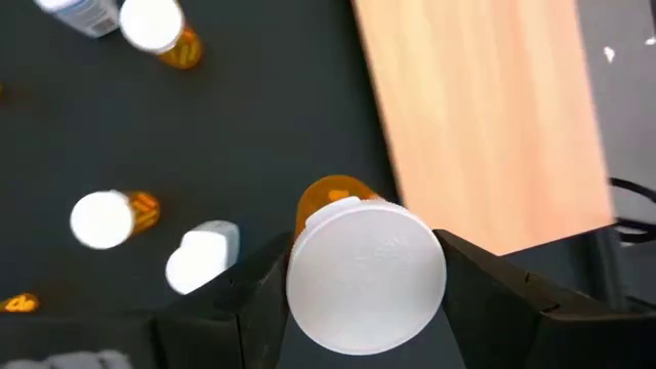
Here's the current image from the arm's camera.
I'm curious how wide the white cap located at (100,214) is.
Looks like 4.7 centimeters.
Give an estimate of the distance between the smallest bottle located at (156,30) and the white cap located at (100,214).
~15.1 centimeters
